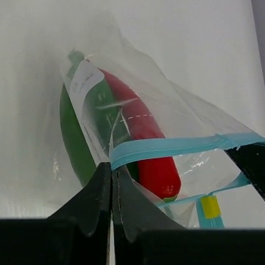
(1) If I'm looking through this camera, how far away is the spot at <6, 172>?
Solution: Maybe 11.4 in.
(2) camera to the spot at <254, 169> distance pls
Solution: Depth: 10.2 in.
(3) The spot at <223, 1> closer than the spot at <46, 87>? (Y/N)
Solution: N
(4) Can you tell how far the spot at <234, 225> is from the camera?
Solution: Roughly 21.1 in from the viewpoint.
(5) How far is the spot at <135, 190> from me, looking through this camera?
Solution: Approximately 4.1 in.
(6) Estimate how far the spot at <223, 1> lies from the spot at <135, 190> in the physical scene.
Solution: Around 24.6 in.
